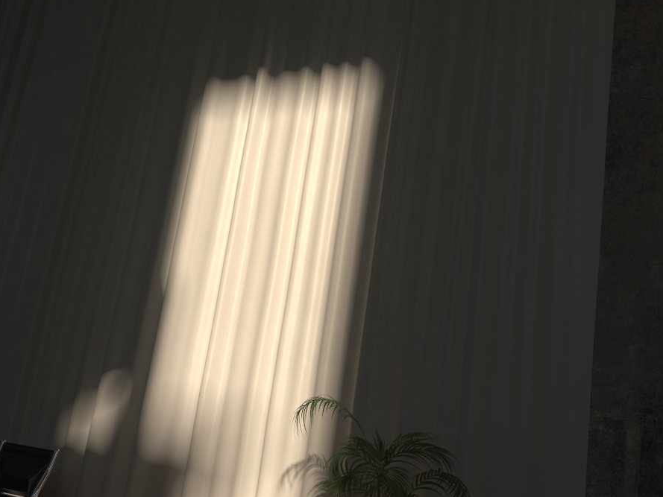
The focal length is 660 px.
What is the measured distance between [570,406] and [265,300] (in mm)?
2502

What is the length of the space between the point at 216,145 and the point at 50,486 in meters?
3.49

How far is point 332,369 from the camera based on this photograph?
499cm

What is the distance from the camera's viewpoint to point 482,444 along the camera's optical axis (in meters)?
4.38

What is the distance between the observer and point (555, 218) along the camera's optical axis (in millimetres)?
4707

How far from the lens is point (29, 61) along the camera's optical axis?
7.81 m

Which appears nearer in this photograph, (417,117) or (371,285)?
(371,285)

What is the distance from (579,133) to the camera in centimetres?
490

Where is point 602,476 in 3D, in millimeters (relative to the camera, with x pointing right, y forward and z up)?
(1775, 4166, -1486)

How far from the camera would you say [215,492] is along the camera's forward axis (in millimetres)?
5019

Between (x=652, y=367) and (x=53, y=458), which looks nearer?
(x=652, y=367)

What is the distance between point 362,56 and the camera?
5927 mm

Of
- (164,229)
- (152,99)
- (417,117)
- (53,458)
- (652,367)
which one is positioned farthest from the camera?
(152,99)

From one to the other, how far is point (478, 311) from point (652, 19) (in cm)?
253

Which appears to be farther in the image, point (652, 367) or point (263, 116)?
point (263, 116)

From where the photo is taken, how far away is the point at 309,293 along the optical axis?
5.29 metres

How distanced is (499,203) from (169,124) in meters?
3.39

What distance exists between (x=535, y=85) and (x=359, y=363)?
248cm

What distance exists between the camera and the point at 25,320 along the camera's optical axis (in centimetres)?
653

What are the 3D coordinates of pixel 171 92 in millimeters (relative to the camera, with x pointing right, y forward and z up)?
(-1579, 6688, 1523)

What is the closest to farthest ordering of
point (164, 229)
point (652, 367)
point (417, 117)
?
point (652, 367), point (417, 117), point (164, 229)

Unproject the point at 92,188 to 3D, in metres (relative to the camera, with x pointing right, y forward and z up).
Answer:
(-2.41, 6.69, 0.59)

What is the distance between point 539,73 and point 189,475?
4.14 meters
